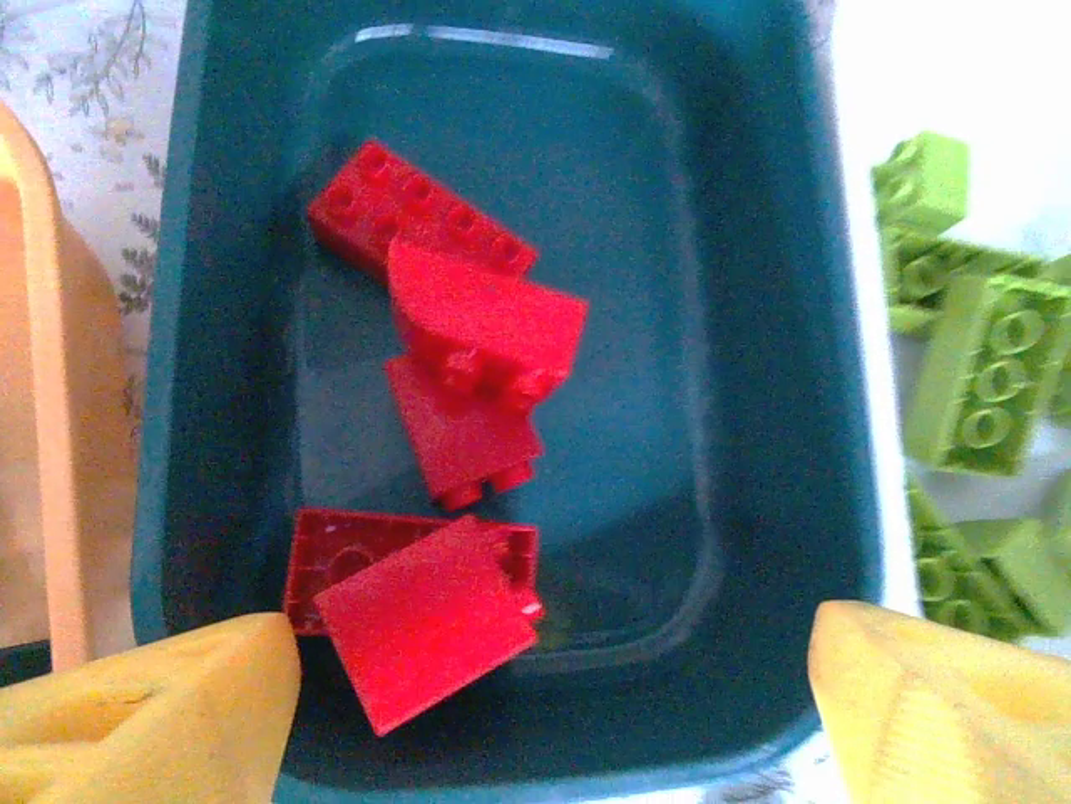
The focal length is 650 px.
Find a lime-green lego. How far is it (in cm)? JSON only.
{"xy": [1001, 335], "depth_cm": 21.1}
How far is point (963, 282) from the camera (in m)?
0.211
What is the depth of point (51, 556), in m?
0.122
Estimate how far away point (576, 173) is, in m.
0.234
